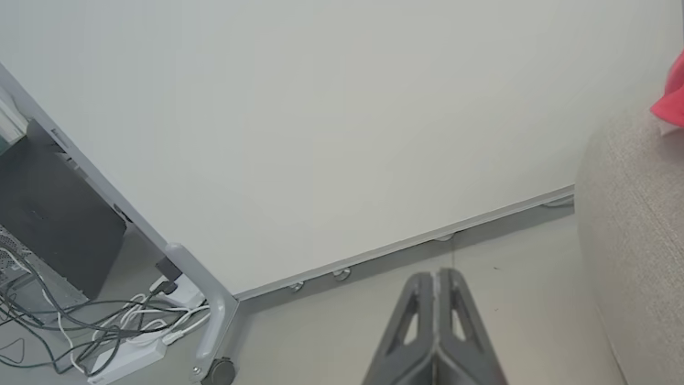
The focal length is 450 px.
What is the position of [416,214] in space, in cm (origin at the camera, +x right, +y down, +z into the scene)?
(13.9, 4.2, 84.2)

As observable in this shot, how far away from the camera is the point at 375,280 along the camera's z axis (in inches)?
37.50

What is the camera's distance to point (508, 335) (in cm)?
66.7

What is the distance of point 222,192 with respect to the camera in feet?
2.851

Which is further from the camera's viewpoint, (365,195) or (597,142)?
(365,195)

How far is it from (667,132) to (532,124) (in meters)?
0.392

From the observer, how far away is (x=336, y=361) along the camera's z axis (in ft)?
2.673

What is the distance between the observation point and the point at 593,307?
0.625 m

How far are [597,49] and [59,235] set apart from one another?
1663 millimetres

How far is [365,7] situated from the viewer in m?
0.666

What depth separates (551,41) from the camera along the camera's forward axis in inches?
25.52

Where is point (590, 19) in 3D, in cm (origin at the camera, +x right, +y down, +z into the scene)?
(35.8, -25.4, 62.4)

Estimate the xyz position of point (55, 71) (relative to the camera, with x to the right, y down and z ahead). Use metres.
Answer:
(-0.423, -0.178, 0.781)

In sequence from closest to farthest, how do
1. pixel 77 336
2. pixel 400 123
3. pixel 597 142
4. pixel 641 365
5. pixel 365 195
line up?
1. pixel 641 365
2. pixel 597 142
3. pixel 400 123
4. pixel 365 195
5. pixel 77 336

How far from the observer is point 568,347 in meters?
0.595

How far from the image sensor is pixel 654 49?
628 millimetres

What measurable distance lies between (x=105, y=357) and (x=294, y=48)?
0.932 metres

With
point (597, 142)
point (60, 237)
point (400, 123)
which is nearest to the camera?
point (597, 142)

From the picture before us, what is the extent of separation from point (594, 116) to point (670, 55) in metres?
0.139

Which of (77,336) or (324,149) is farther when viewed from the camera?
(77,336)

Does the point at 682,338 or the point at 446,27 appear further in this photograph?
the point at 446,27

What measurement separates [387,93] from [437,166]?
15.2 cm

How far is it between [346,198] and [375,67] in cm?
24.5
